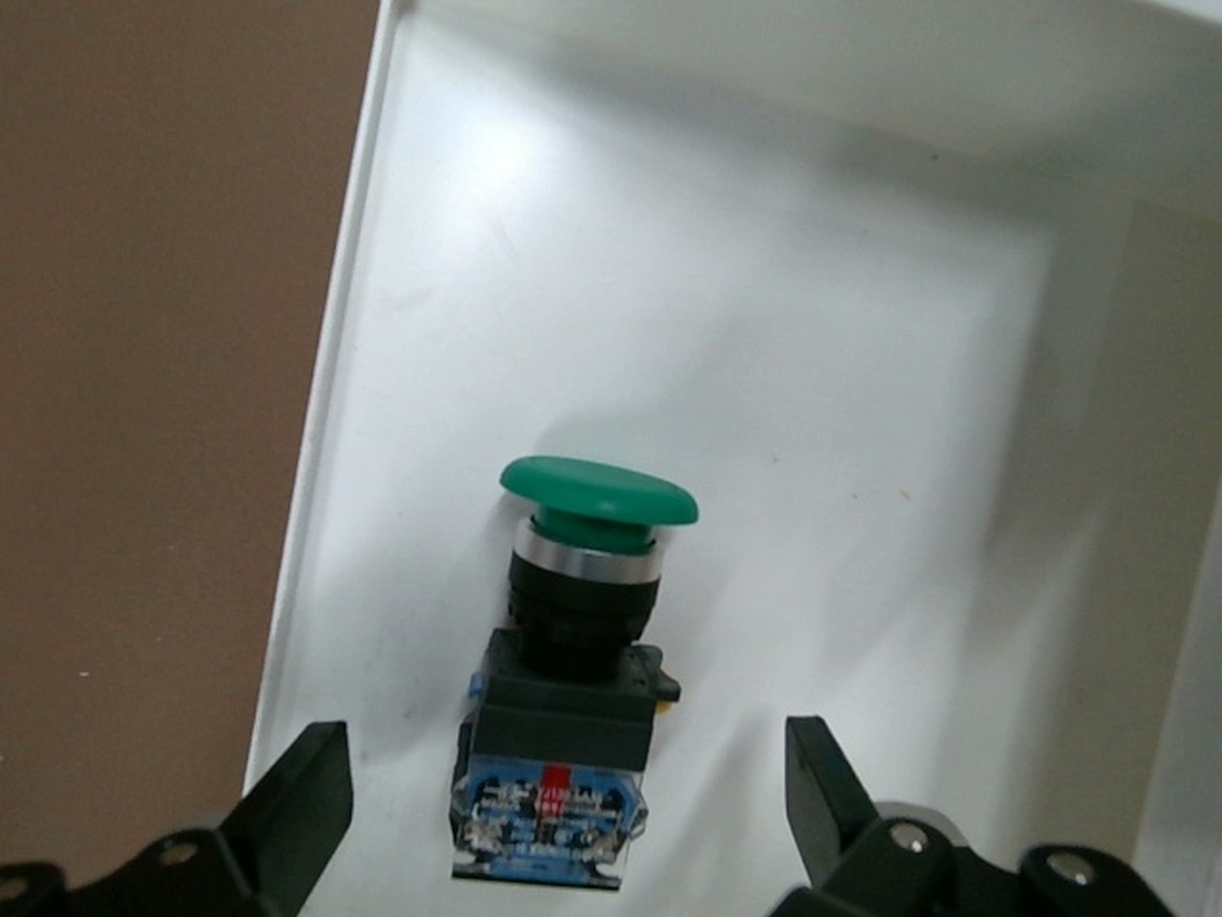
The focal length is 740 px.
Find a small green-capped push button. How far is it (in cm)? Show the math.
Position in the image: (600, 507)
Endpoints: (506, 488), (686, 524)
Apparent size = √((686 - 506)² + (524 - 488)²) = 184 px
True size ≈ 3.5 cm
Distance = focal length × true size / apparent size = 740 × 3.5 / 184 = 14.1 cm
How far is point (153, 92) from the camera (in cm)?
22.1
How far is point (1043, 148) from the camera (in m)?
0.168
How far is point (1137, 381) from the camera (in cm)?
18.2
